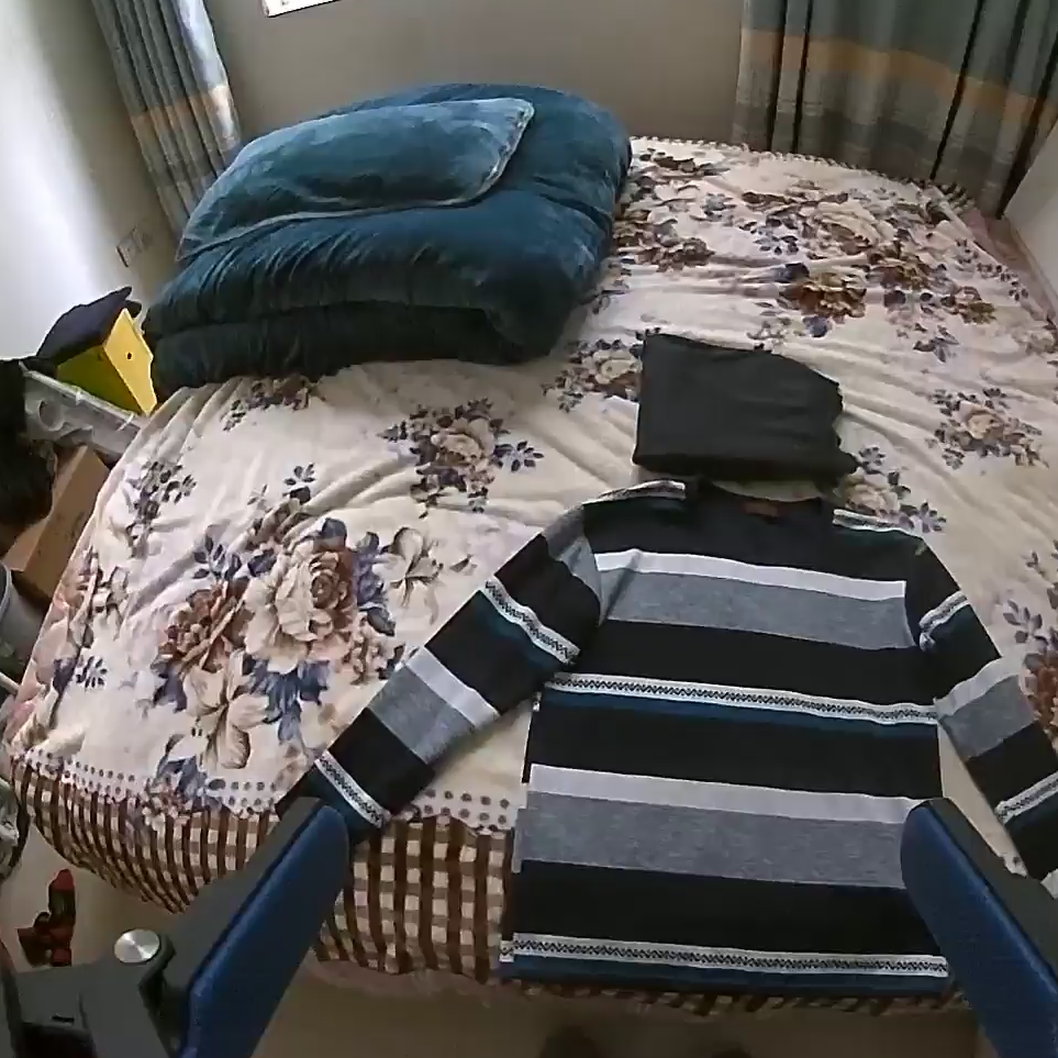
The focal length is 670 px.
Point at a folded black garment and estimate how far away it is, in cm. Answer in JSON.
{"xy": [737, 408], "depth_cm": 99.8}
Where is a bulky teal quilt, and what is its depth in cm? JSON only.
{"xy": [387, 232], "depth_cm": 93.0}
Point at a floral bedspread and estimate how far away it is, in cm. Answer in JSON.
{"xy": [265, 575], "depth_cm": 88.6}
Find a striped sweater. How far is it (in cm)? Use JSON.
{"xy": [726, 726], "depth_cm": 79.6}
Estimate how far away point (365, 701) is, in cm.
80.3
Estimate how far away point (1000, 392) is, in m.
1.084
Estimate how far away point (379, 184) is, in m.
0.983
